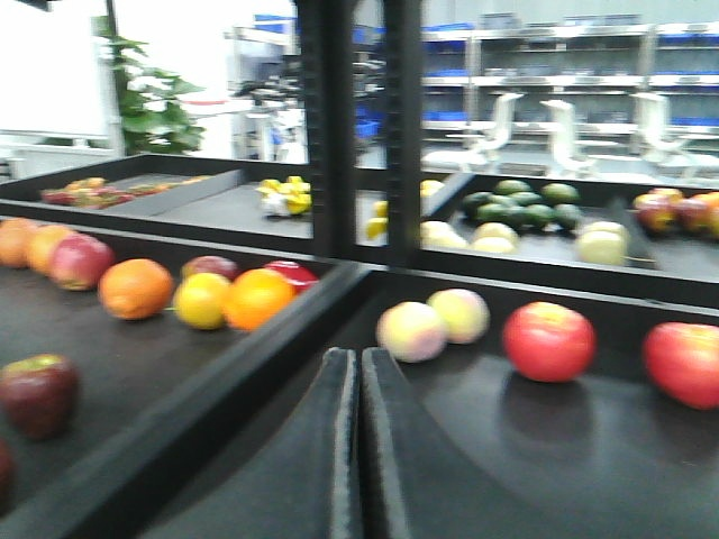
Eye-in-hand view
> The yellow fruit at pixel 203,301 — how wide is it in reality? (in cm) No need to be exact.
7 centimeters
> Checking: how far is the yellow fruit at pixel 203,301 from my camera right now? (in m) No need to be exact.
Depth: 0.78 meters.
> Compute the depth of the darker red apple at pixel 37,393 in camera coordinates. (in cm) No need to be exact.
The darker red apple at pixel 37,393 sits about 54 centimeters away.
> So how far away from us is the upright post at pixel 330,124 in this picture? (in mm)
864 millimeters.
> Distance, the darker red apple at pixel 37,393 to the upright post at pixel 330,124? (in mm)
536 millimeters or so.
